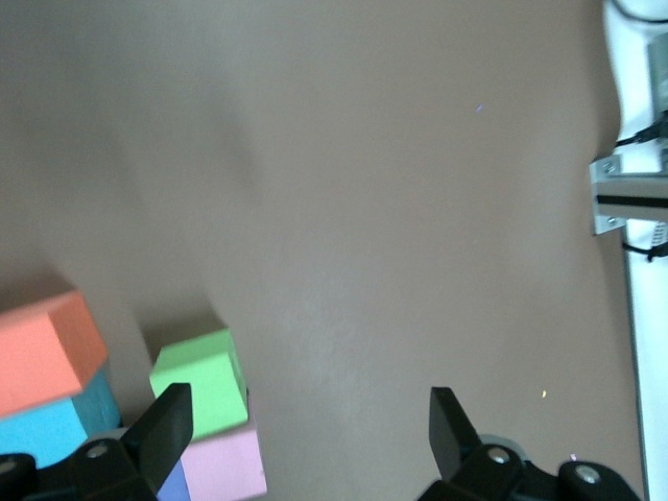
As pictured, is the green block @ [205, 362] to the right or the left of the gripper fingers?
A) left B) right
A) left
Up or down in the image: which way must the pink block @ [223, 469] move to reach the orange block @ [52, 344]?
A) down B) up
B) up
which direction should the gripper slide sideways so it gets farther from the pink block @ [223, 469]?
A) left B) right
B) right
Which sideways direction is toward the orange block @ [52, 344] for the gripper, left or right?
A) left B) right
A) left
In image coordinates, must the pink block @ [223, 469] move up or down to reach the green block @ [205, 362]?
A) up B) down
A) up
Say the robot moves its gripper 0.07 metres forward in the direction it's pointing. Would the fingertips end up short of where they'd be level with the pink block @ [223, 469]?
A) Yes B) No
A) Yes
